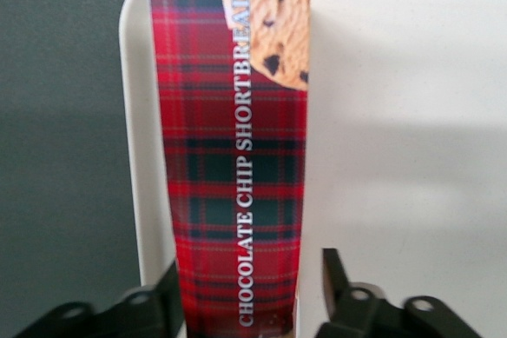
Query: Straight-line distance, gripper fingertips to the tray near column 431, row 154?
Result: 4.2 inches
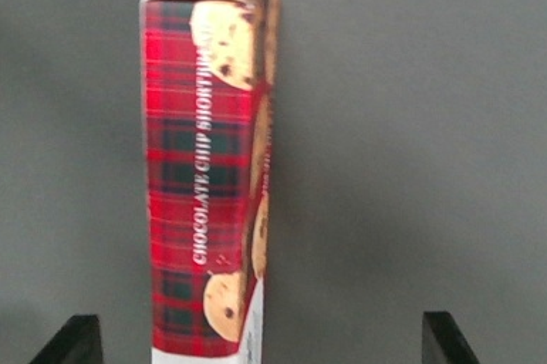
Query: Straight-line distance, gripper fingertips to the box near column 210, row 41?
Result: 3.7 inches
